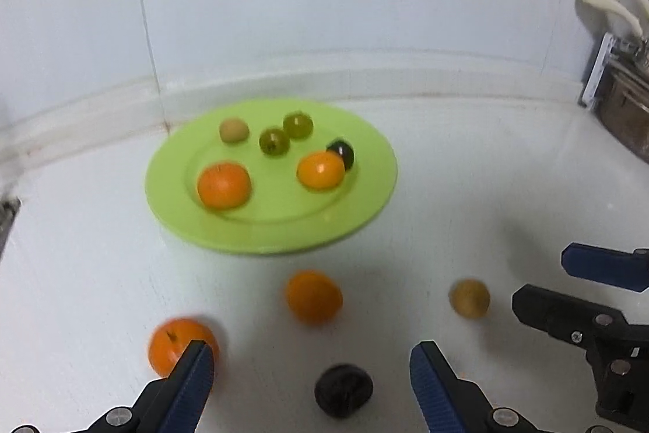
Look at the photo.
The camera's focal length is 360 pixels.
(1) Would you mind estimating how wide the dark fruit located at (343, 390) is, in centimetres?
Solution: Roughly 3.0 centimetres.
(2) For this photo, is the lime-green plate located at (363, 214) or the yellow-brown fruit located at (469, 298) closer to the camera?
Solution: The yellow-brown fruit.
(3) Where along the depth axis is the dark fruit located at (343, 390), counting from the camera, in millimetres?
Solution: Roughly 169 millimetres.
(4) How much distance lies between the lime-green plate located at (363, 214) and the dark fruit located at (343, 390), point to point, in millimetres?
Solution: Roughly 133 millimetres.
